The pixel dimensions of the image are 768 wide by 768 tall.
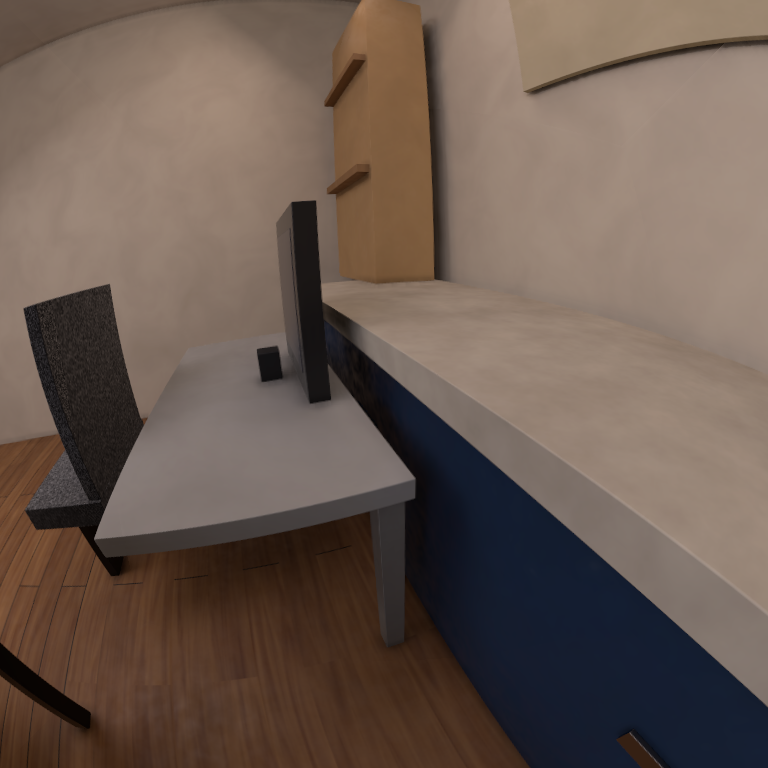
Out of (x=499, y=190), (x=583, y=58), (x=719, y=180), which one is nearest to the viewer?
(x=719, y=180)

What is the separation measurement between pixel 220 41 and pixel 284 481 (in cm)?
271.7

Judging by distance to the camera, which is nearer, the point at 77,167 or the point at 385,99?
the point at 385,99

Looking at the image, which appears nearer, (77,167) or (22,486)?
(22,486)

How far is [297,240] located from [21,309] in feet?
8.095

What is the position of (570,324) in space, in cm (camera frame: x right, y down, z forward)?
(43.5, -13.9, 73.5)

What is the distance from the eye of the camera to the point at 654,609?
0.734 ft

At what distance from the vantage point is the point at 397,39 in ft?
3.656

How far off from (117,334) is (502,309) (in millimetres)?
1178

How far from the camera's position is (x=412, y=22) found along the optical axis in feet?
3.570

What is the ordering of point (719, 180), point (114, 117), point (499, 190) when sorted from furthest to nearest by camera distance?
point (114, 117)
point (499, 190)
point (719, 180)

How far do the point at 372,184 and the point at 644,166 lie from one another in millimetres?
1094

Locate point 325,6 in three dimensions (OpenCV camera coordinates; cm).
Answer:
(-41.9, -270.6, 144.7)

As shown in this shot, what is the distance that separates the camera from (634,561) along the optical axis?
7.59 inches

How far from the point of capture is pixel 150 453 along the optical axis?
0.571m

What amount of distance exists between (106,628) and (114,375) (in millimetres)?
826

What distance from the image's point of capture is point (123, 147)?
4.666 feet

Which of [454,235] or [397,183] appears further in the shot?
[454,235]

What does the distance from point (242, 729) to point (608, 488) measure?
94.8cm

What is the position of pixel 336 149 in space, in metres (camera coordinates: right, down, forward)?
(-0.284, -1.401, 1.771)

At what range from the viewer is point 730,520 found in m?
0.158

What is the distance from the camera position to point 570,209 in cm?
91.2

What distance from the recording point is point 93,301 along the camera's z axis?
73.1cm
